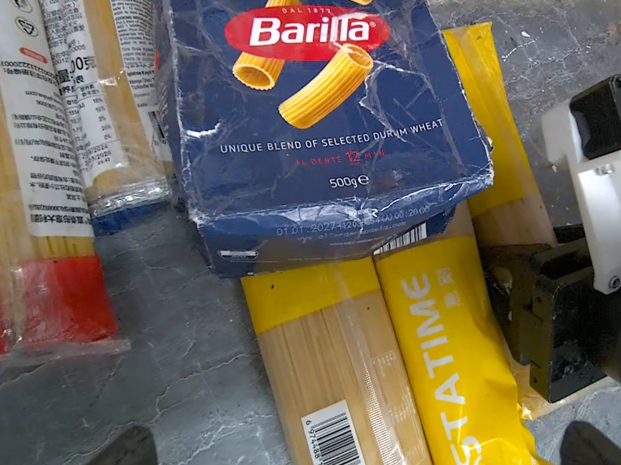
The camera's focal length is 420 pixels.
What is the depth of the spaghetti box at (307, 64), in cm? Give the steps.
Physical span ≈ 14.1 cm
Opposite edges: (172, 85), (445, 43)
Span in the image = √((445 - 172)² + (85 - 43)²) = 276 px
Distance from the camera = focal length · physical span / span in the image = 420 · 14.1 / 276 = 21.5 cm
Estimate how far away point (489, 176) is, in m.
0.196
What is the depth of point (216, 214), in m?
0.164
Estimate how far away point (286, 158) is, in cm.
18.8
